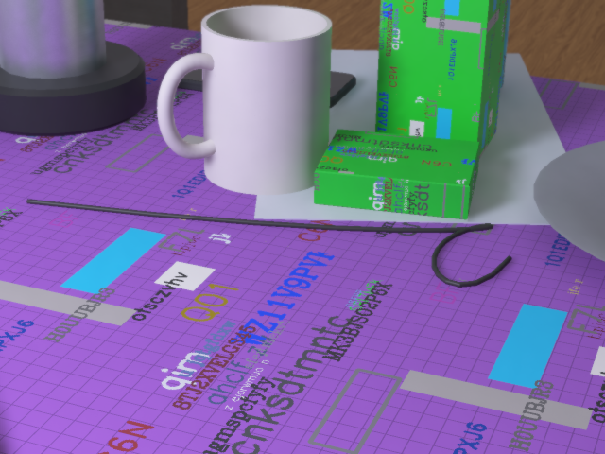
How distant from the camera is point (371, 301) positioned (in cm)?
66.1

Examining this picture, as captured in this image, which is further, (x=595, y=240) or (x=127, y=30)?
(x=127, y=30)

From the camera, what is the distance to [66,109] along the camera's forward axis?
86.0 cm

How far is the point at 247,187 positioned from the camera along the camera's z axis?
783 mm

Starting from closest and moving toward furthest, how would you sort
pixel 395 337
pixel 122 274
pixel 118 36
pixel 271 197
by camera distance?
pixel 395 337 < pixel 122 274 < pixel 271 197 < pixel 118 36

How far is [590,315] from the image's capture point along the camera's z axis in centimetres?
65.1

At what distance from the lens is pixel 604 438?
0.551 metres

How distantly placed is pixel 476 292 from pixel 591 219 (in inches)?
4.17

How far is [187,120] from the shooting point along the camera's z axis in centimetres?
90.4

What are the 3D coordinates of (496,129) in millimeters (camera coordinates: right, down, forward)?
(141, -71, 895)

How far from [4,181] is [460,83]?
305mm

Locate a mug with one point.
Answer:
(257, 98)

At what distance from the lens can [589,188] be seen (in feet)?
2.537

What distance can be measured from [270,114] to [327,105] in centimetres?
4.6

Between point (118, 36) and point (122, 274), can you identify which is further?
point (118, 36)

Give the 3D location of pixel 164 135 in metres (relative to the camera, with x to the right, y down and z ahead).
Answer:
(-0.086, -0.057, 0.765)

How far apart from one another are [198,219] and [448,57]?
200 mm

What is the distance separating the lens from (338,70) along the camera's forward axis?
1.011m
